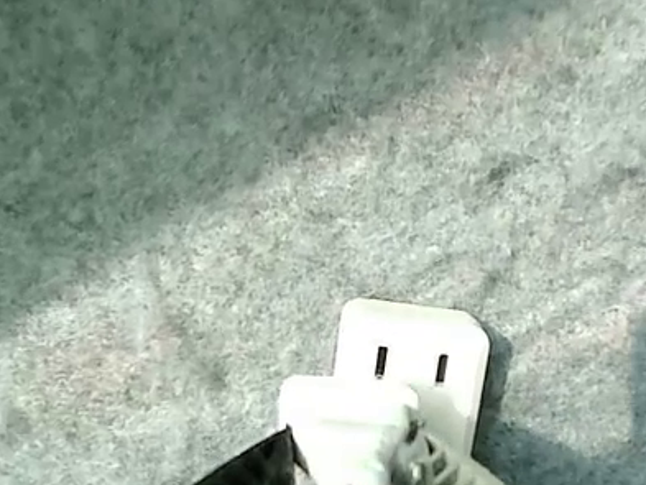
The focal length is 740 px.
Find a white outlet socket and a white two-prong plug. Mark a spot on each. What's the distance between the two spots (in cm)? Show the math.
White outlet socket: at (419, 359), depth ≈ 16.0 cm
White two-prong plug: at (346, 433), depth ≈ 13.2 cm
Gap in the image plane ≈ 2.1 cm
Depth gap = 16.0 - 13.2 = 2.8 cm
Straight-line distance = √(gap in the image plane² + depth gap²) = √(2.1² + 2.8²) = 3.5 cm
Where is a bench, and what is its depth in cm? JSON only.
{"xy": [68, 203], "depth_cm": 15.8}
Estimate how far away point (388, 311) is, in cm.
16.0
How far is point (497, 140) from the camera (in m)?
0.154
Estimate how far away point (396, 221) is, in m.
0.158
